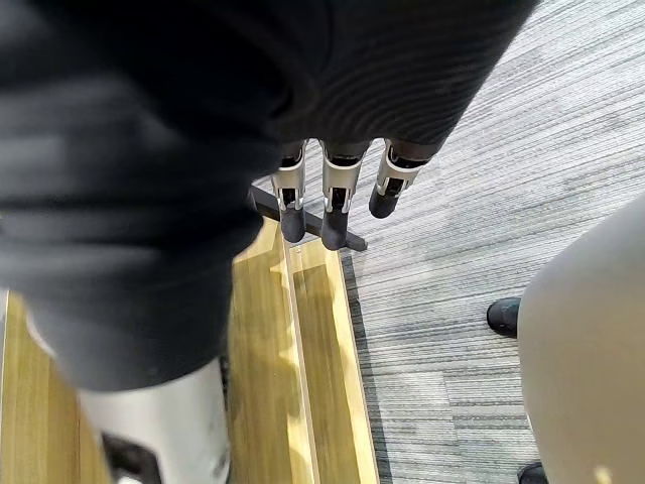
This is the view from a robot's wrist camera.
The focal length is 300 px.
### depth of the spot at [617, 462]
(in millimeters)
Roughly 115 mm from the viewpoint.

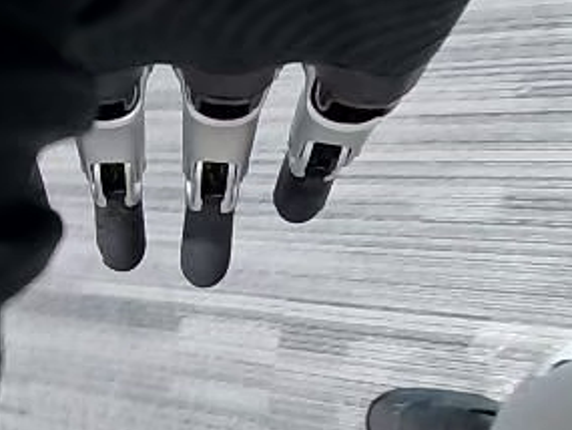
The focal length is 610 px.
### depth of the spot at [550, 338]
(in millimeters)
Roughly 528 mm from the viewpoint.

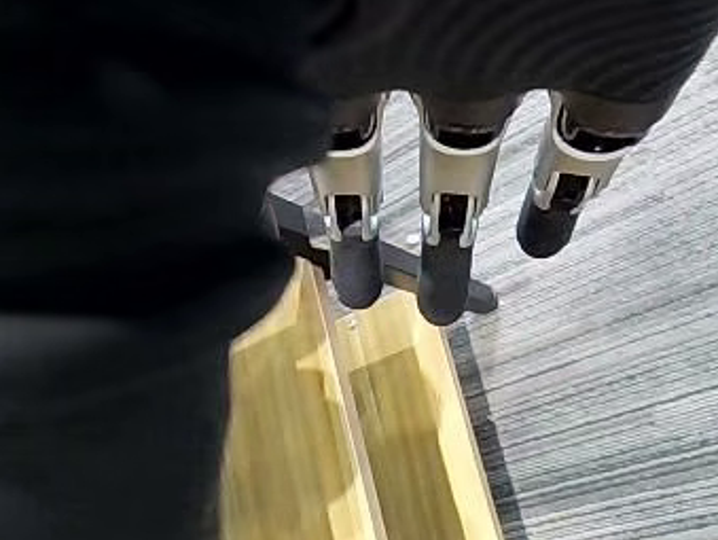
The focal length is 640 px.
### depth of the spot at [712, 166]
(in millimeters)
Roughly 552 mm from the viewpoint.

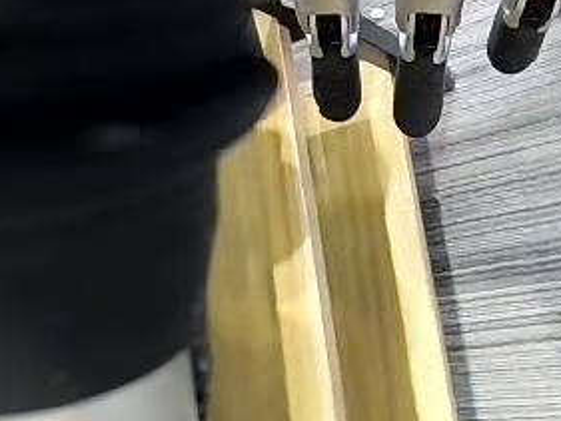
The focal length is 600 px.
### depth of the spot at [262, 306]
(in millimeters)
Roughly 398 mm from the viewpoint.

